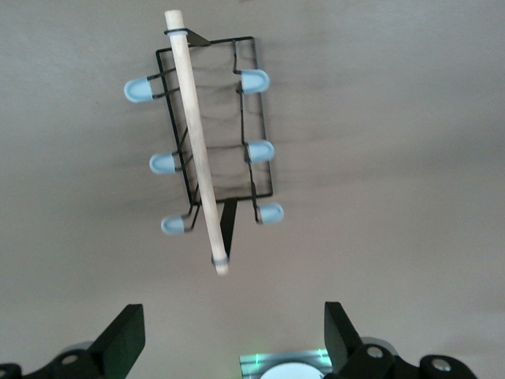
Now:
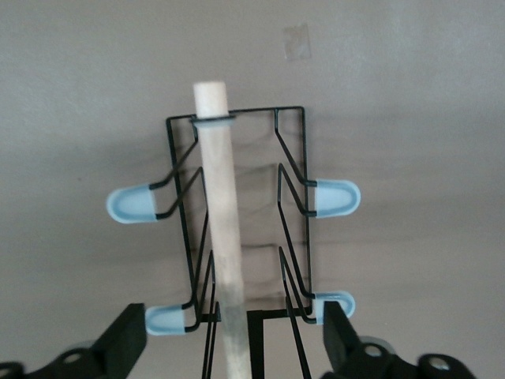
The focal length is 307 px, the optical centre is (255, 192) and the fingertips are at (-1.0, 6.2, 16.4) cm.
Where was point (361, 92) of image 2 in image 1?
[295, 24]
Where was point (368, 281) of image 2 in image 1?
[313, 171]
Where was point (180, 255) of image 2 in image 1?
[175, 157]
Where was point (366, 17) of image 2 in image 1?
out of view
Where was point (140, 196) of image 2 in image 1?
[142, 84]
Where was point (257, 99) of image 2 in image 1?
[220, 33]
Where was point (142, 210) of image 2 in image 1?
[144, 93]
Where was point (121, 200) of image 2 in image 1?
[132, 87]
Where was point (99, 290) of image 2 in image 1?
[121, 191]
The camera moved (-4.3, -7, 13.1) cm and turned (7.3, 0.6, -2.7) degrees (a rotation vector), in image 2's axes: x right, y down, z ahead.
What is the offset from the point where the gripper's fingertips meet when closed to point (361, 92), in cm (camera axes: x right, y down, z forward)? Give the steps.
Match in image 1: (295, 24)
Lens distortion: small
Without the rotation = (295, 24) rotated by (-7.3, -0.6, 2.7) degrees = (296, 74)
Disparity in x = 296 - 361 = -65 px
Pixels from centre = 296 - 255 = 41 px
Depth = (focal length * move right - pixels from centre * move ahead) / disparity = (307 * (-4.3) - 41 * 13.1) / (-65) = (-1320.1 - 537.1) / (-65) = -1857.2 / (-65) = 28.6 cm
Right of the camera ~ 10.0 cm
Down from the camera ~ -9.4 cm
From the fingertips = (right, down, depth) - fingertips = (10.0, -9.4, 28.6) - (-1.0, 6.2, 16.4) = (11.0, -15.6, 12.2) cm
Between the fingers? no
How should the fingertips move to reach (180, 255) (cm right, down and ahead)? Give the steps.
Match in image 1: (175, 157)
Lens distortion: small
Without the rotation = (175, 157) rotated by (-7.3, -0.6, 2.7) degrees = (173, 192)
Disparity in y = 192 - 255 = -63 px
Pixels from centre = 192 - 192 = 0 px
Depth = (focal length * move down - pixels from centre * move ahead) / disparity = (307 * (-7) - 0 * 13.1) / (-63) = (-2149 - 0) / (-63) = -2149 / (-63) = 34.1 cm
Right of the camera = (x - centre x) * depth / focal length = (180 - 255) * 34.1 / 307 = -8.3 cm
Down from the camera = (y - centre y) * depth / focal length = (255 - 192) * 34.1 / 307 = 7.0 cm
From the fingertips = (right, down, depth) - fingertips = (-8.3, 7.0, 34.1) - (-1.0, 6.2, 16.4) = (-7.3, 0.8, 17.7) cm
Between the fingers? no
